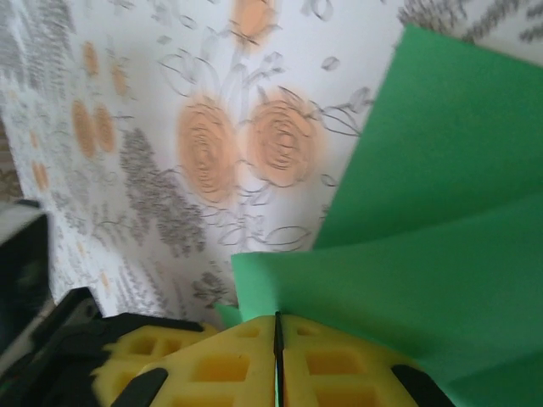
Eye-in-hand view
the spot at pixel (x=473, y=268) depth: 6.2 cm.
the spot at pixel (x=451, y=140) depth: 6.5 cm.
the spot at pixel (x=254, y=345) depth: 7.1 cm.
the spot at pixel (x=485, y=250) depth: 6.1 cm.
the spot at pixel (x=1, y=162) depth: 54.4 cm.
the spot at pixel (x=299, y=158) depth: 9.7 cm.
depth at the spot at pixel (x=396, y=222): 7.6 cm.
